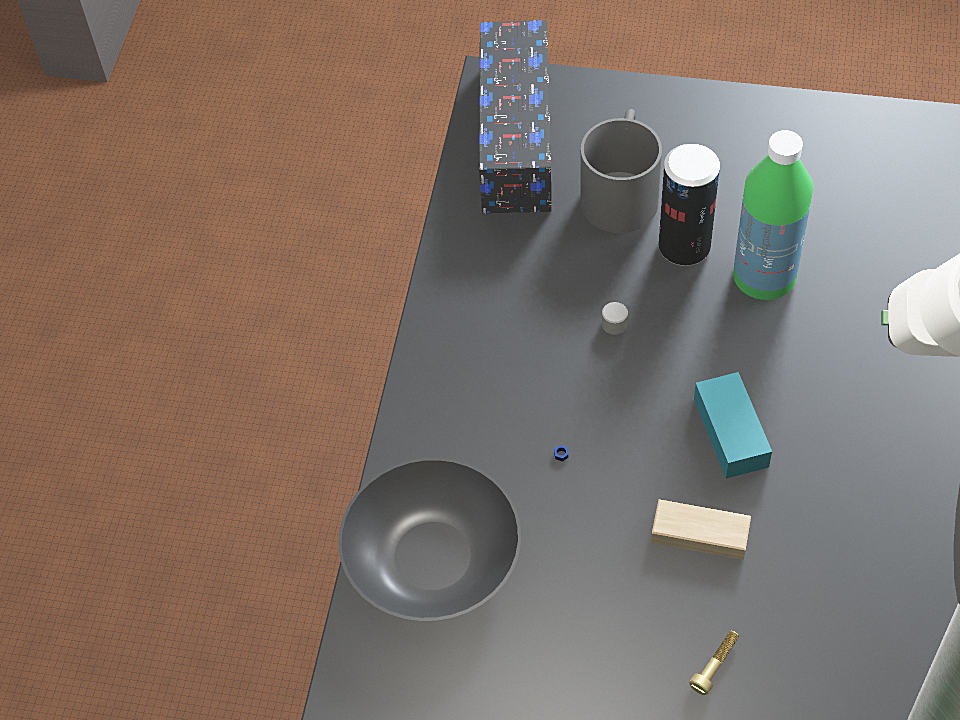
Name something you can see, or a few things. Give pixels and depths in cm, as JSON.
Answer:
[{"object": "cylinder", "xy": [614, 318], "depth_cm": 164.3}, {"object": "bowl", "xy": [429, 539], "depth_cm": 153.8}]

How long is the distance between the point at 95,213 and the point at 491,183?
137.9 centimetres

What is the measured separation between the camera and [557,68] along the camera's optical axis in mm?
1860

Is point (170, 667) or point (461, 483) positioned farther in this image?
point (170, 667)

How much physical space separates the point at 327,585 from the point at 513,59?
1.007 metres

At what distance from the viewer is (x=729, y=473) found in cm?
155.7

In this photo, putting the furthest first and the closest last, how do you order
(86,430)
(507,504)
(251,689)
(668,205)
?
(86,430) → (251,689) → (668,205) → (507,504)

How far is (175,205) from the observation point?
290.9 cm

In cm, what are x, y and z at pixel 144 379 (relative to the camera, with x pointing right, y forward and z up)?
(-54.3, 271.1, -3.2)

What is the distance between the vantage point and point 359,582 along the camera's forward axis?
148.7cm

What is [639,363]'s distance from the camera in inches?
64.53

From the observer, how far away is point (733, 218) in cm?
173.3

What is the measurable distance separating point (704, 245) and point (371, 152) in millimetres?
1366

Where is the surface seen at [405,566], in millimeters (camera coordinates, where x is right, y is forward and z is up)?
(-68, 1524, -188)

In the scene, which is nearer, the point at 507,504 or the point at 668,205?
the point at 507,504

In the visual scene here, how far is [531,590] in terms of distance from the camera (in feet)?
4.952

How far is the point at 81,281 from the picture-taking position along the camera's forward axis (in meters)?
2.827

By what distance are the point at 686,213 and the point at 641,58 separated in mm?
1483
